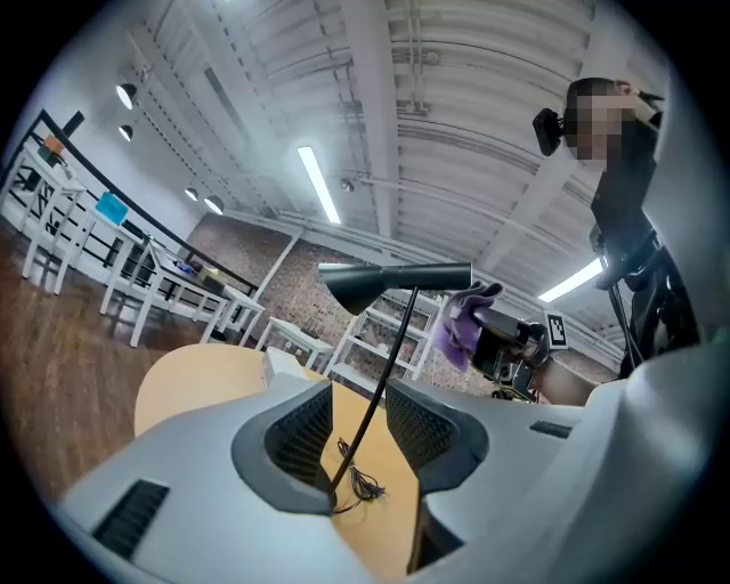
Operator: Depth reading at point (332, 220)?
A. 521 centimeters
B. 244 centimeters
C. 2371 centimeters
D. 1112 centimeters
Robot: B
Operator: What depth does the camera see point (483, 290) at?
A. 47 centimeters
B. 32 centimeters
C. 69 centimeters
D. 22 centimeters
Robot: D
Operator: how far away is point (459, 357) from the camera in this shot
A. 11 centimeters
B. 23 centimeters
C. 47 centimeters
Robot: B
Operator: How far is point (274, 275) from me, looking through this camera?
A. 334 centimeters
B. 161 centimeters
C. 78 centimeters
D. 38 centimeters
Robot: A
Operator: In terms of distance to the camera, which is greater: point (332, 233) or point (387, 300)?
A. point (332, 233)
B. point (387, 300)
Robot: A
